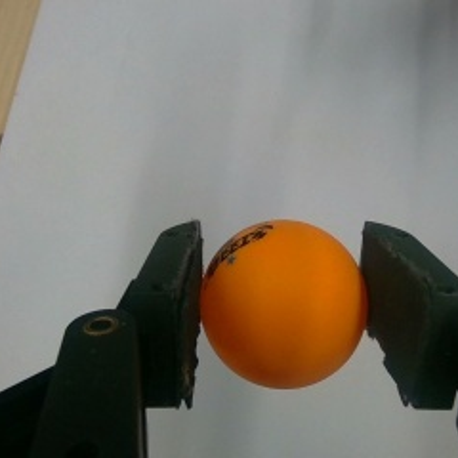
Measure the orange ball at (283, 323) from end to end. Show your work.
Physical size: about 3.4 cm
Endpoints: (283, 220), (283, 388)
Apparent size = 388 - 220 = 168 px
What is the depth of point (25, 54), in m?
0.41
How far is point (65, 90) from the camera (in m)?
0.36
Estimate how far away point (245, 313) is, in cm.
7.8
